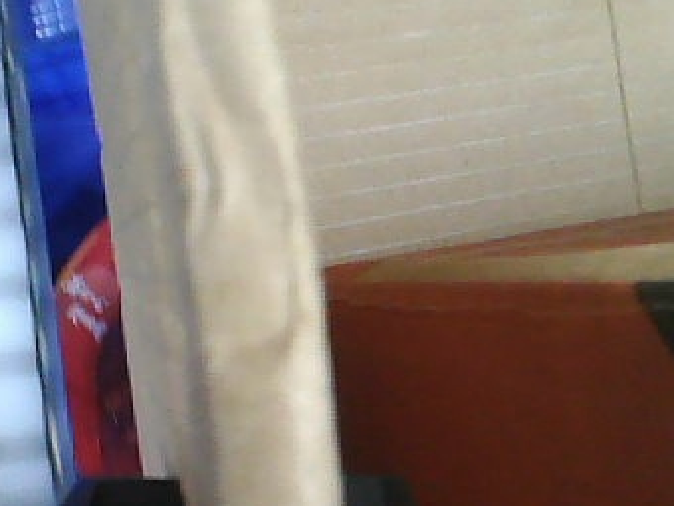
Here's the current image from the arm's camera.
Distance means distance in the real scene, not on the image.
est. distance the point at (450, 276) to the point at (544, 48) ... 14.1 centimetres.
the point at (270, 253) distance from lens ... 7.8 centimetres.
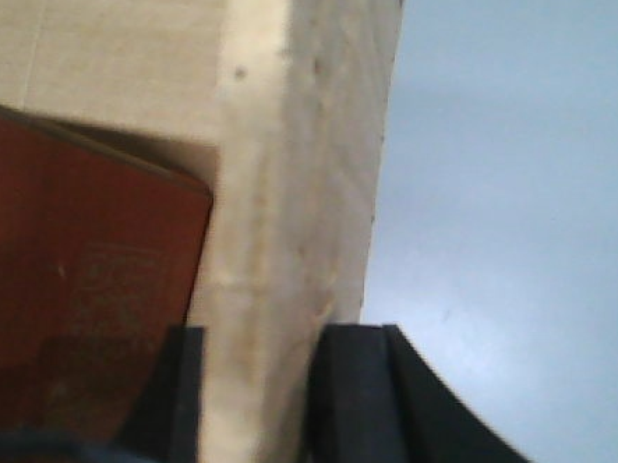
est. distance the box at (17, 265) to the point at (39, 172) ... 2.5 centimetres.
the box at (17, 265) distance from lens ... 17.8 centimetres.
